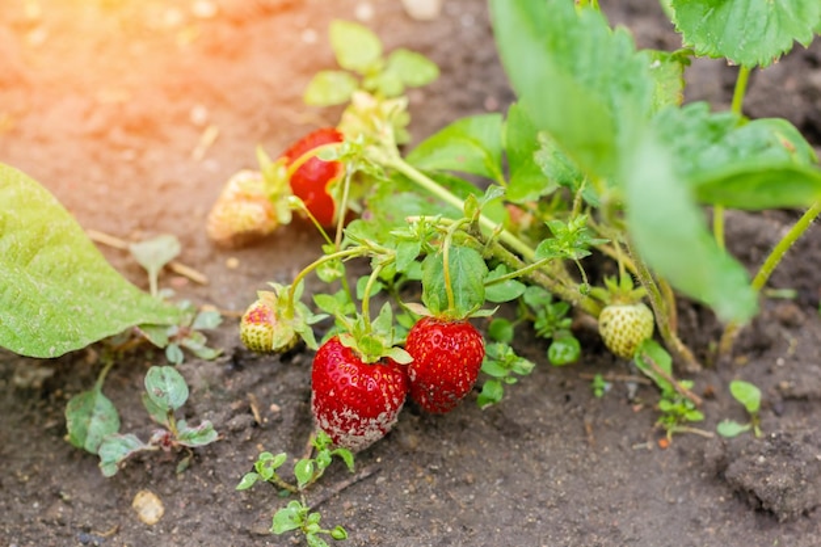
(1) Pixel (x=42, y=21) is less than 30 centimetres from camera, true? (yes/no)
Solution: no
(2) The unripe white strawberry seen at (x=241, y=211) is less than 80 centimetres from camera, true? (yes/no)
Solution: yes
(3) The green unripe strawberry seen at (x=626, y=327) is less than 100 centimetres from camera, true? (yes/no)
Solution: yes
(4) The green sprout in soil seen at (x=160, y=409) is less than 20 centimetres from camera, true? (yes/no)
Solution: no
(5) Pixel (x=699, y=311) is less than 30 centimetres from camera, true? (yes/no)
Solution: no
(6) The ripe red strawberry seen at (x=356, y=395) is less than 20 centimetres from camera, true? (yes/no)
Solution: no
